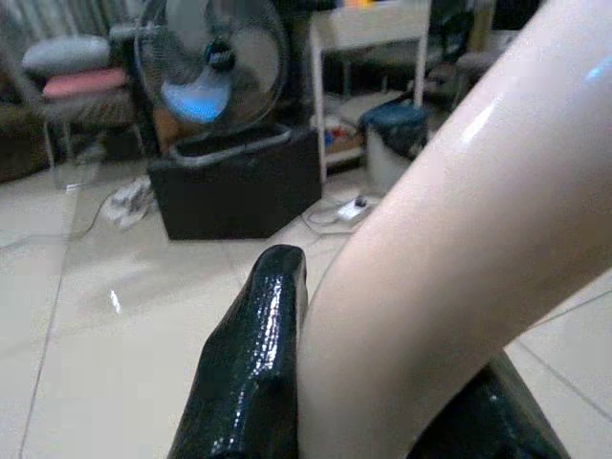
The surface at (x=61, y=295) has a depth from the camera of 108.9 centimetres.
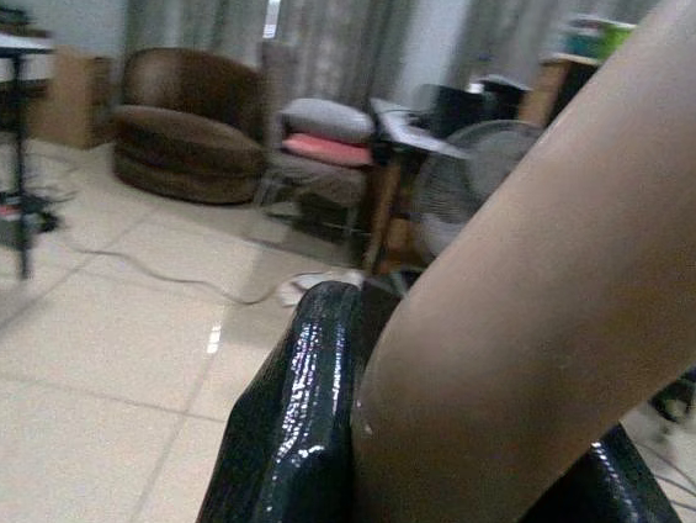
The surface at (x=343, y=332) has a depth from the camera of 7.2 centimetres.
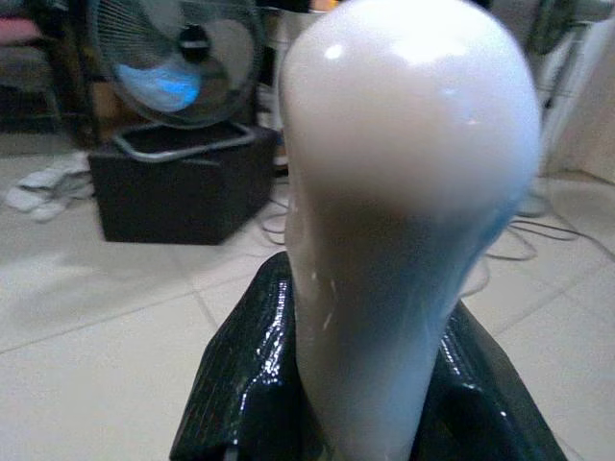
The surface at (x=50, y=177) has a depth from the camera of 120.0 centimetres.
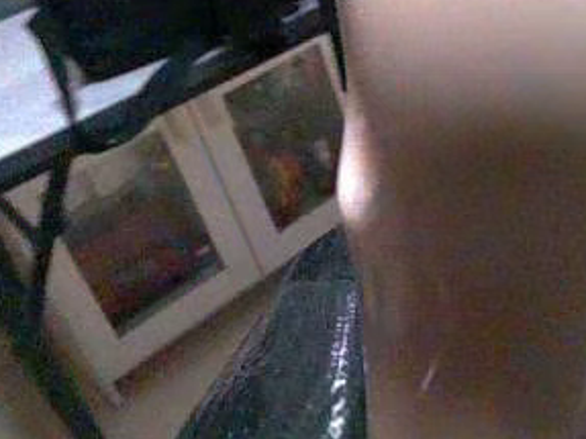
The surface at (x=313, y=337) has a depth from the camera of 6.7 centimetres.
